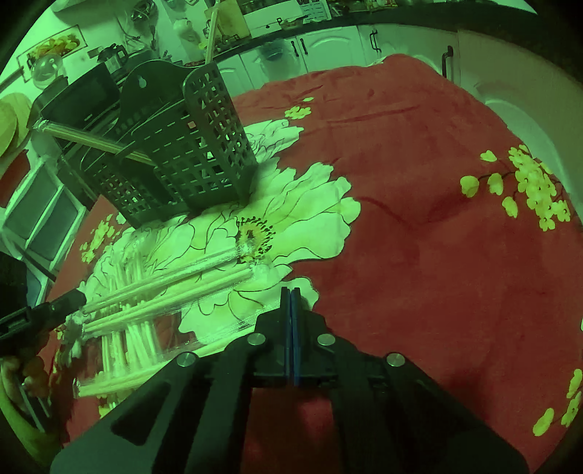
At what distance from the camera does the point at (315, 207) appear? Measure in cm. 15.8
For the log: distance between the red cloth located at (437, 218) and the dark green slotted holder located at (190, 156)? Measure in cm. 18.6
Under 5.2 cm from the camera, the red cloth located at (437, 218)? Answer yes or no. no
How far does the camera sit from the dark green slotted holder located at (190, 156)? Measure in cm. 15.9
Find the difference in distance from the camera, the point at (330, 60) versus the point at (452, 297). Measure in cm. 103.0
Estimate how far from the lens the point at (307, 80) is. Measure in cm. 37.8
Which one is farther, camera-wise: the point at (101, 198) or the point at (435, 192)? point at (101, 198)
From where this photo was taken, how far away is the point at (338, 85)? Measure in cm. 29.3
